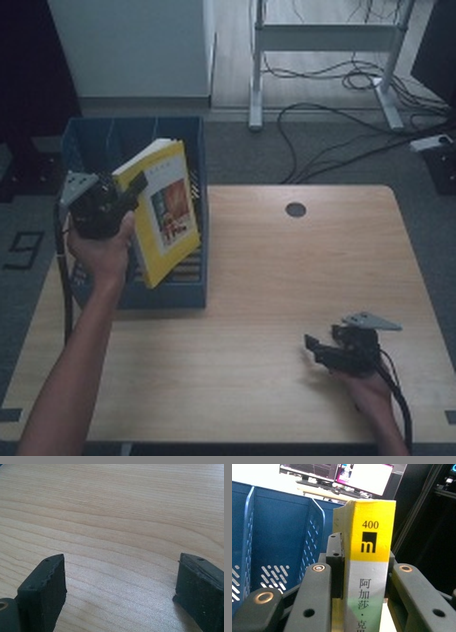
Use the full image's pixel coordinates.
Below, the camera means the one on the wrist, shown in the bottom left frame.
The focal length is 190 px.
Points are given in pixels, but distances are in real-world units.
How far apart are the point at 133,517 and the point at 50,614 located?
0.321 feet

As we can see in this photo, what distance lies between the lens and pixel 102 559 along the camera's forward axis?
0.13 m

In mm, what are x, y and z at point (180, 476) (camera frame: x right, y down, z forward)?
(57, -59, 162)

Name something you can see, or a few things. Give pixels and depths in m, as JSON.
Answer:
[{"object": "bench", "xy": [139, 508], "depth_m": 0.150}]

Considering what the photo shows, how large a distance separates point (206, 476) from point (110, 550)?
0.10 metres

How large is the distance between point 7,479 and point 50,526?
114 millimetres

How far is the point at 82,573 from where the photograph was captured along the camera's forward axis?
0.13 metres

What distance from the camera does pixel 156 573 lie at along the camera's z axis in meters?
0.12

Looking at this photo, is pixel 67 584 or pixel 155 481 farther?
pixel 155 481

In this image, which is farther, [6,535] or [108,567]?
[6,535]

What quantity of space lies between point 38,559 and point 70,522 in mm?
39

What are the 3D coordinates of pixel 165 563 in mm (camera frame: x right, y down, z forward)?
(33, 10, 119)

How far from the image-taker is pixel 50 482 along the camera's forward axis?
7.81 inches

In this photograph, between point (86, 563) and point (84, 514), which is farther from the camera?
point (84, 514)

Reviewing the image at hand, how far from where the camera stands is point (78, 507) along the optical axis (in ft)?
0.54

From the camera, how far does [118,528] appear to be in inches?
5.65

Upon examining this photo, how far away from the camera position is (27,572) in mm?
136

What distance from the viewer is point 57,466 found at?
0.703ft
